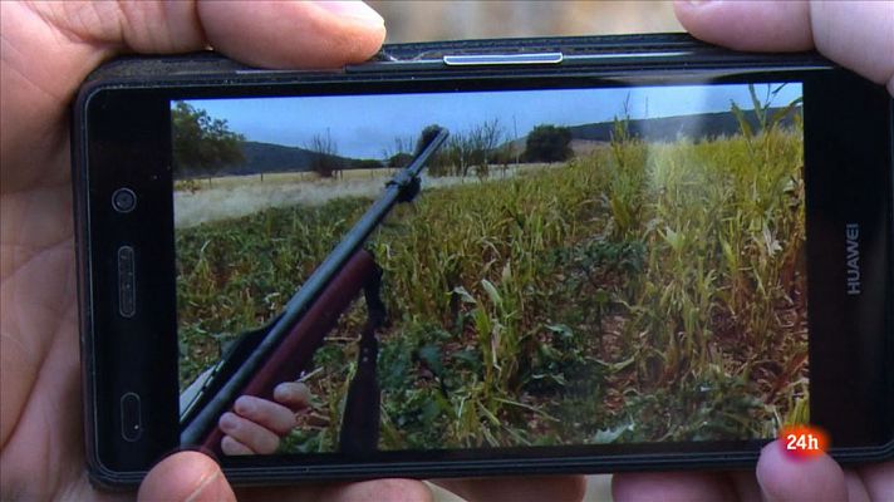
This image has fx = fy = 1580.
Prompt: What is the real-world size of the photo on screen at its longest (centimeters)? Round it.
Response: 11

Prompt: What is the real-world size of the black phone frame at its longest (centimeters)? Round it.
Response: 14

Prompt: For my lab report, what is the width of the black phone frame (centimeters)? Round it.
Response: 8

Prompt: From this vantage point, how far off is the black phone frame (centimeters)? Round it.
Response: 27

